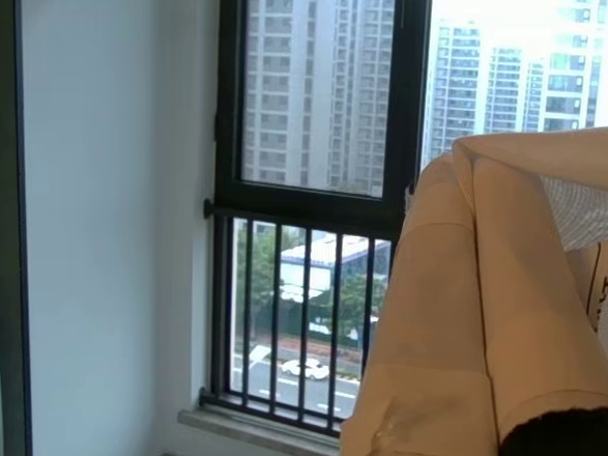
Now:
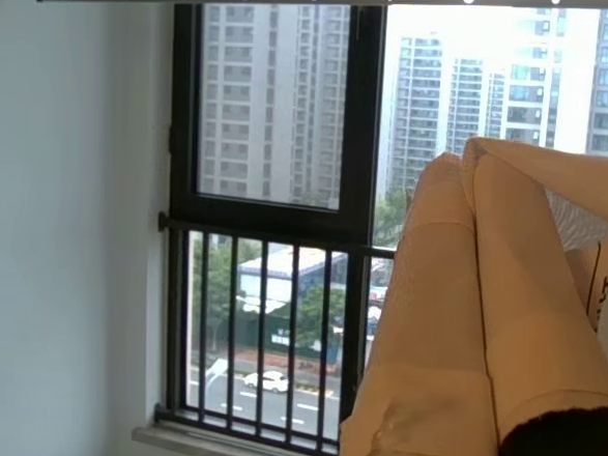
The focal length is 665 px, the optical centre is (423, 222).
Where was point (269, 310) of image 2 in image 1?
[310, 298]
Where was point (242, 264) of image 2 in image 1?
[283, 252]
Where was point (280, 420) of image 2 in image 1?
[321, 406]
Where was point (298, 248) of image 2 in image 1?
[341, 236]
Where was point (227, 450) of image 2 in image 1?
[270, 434]
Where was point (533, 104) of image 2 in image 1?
[573, 93]
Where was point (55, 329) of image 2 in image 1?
[104, 313]
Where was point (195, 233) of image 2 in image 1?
[239, 221]
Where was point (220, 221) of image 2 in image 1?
[263, 208]
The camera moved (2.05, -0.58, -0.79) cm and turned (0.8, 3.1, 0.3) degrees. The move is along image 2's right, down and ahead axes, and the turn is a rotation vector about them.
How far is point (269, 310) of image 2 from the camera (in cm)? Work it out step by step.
Match in image 1: (310, 298)
Lens distortion: small
Corrected for the turn = (310, 298) rotated by (-0.8, -3.1, -0.3) degrees = (273, 309)
Disparity in x = 273 - 269 = 4 px, too small to triangulate
Estimated depth: about 238.7 cm
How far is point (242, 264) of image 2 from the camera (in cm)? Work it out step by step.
Match in image 1: (283, 252)
Lens distortion: small
Corrected for the turn = (283, 252) rotated by (-0.8, -3.1, -0.3) degrees = (245, 263)
Disparity in x = 245 - 242 = 3 px, too small to triangulate
Estimated depth: about 239.3 cm
